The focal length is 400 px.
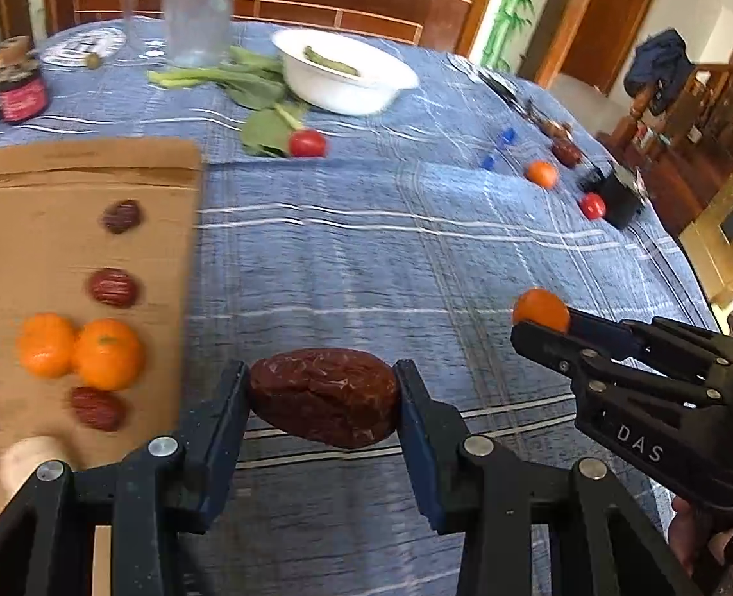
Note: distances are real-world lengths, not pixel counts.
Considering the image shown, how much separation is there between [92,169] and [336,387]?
254mm

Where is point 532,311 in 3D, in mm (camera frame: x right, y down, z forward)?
(86, 8, 191)

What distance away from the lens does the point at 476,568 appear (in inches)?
1.91

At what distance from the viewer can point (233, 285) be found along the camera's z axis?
0.223m

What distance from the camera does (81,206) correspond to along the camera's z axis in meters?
0.219

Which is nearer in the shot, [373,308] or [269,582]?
[269,582]

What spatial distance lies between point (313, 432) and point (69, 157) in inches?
10.30

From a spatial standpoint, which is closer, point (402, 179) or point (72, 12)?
point (402, 179)

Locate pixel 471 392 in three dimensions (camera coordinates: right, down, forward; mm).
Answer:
(63, 57, 225)

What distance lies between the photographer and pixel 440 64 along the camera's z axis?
52.0 centimetres

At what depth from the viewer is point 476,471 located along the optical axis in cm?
7.1

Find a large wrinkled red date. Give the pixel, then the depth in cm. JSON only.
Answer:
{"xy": [326, 396], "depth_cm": 10.0}

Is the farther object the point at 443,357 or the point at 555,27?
the point at 555,27

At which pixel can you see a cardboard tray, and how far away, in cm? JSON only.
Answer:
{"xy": [22, 169], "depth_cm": 20.0}

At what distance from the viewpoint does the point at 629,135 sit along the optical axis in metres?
2.465

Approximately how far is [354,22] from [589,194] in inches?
28.37

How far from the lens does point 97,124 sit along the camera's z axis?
273 millimetres

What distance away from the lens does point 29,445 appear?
0.367ft

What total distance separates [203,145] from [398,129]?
19.5 centimetres
